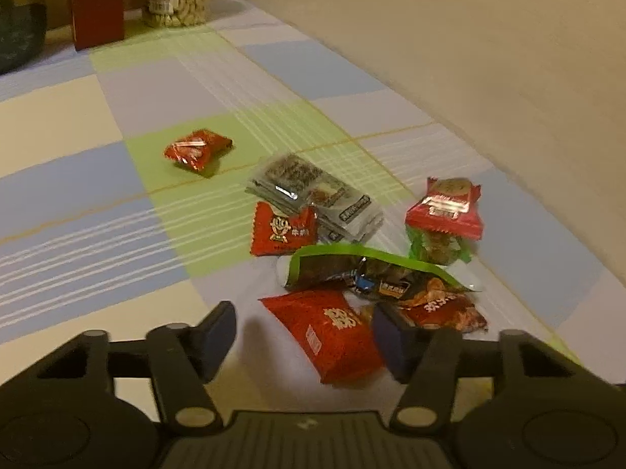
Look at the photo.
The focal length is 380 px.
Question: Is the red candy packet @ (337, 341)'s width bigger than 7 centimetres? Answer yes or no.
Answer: no

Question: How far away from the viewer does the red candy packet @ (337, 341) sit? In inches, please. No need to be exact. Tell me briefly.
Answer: The camera sees the red candy packet @ (337, 341) at a depth of 6 inches.

